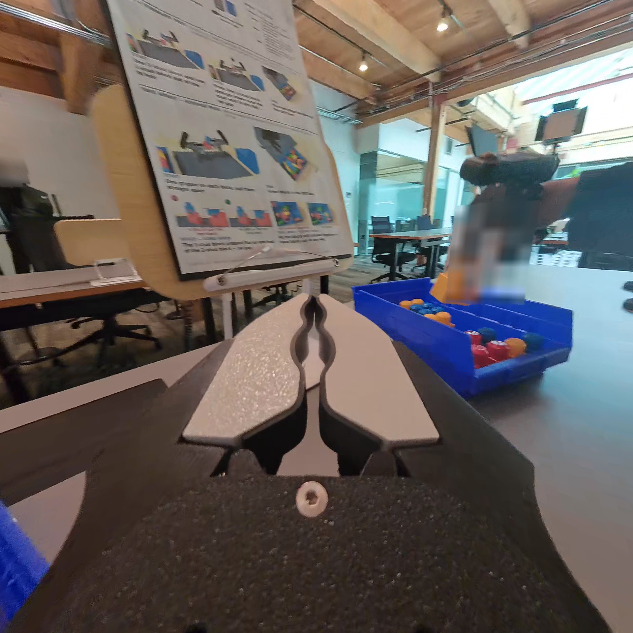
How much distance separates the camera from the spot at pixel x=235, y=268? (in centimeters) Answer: 33.7cm
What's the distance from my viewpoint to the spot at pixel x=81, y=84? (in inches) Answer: 152.2in
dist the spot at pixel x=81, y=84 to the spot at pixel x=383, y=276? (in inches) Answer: 205.8in
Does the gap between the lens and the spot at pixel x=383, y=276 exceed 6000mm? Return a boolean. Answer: false
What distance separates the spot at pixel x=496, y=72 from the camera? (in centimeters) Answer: 413.2cm
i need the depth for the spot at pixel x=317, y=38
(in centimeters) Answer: 392.7cm
